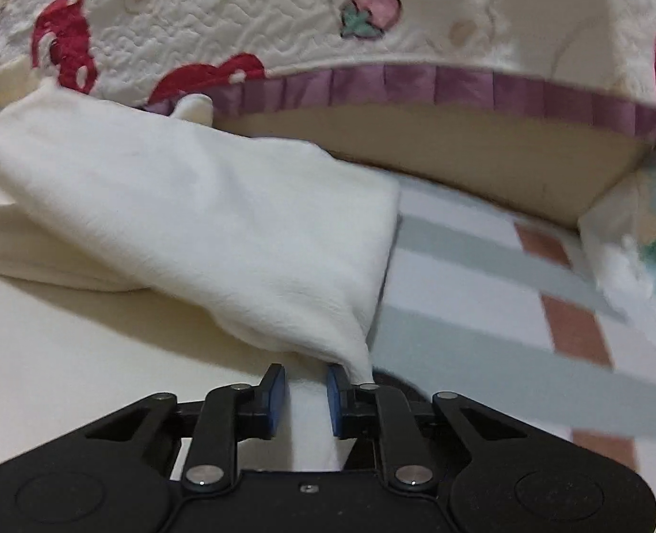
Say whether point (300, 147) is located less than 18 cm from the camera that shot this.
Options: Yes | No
No
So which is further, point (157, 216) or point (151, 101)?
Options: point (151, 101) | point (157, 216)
point (151, 101)
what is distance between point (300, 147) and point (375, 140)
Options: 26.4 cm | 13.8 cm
13.8 cm
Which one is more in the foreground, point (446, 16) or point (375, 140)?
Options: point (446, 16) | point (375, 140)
point (446, 16)
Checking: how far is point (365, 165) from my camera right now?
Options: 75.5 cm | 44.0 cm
44.0 cm
